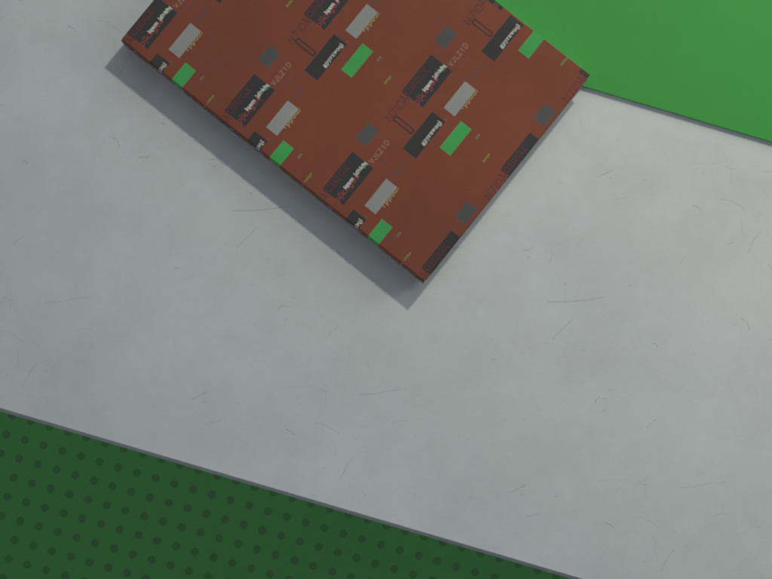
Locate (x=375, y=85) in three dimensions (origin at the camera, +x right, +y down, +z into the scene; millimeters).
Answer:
(-6, -114, 790)

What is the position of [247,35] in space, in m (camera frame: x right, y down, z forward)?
(-0.077, -0.142, 0.793)

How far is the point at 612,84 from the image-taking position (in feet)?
2.635

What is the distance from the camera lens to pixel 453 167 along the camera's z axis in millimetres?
787

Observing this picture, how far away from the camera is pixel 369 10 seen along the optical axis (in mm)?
794

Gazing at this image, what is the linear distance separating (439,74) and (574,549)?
0.901 ft

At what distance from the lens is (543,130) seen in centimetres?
78.8

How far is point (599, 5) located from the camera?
80.7 centimetres

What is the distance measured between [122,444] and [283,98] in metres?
0.213

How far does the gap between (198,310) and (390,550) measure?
65.4 cm

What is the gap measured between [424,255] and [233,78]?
145 mm

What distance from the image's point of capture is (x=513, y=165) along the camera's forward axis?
2.581ft

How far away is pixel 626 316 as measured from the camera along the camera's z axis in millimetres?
795

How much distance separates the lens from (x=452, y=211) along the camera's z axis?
785 millimetres

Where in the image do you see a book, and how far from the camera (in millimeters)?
[371,102], 790 millimeters
